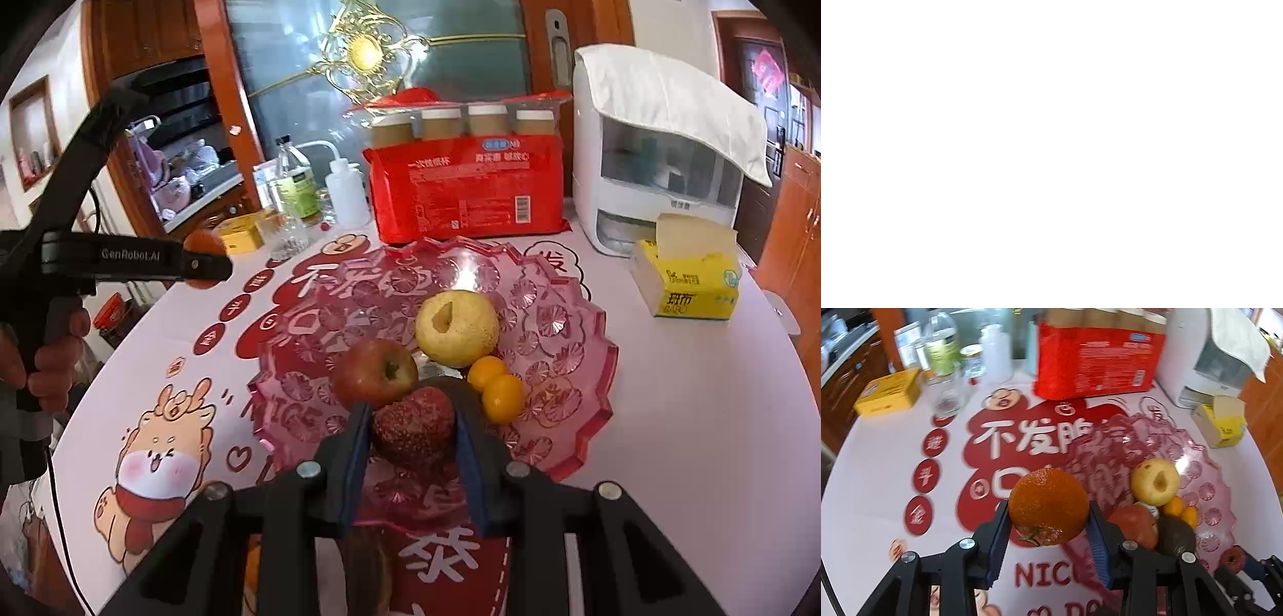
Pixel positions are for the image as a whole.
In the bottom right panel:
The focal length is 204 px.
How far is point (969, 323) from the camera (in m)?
0.395
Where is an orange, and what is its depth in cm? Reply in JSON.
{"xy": [1049, 505], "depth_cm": 9.2}
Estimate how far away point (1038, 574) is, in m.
0.218
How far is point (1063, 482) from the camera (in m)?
0.099
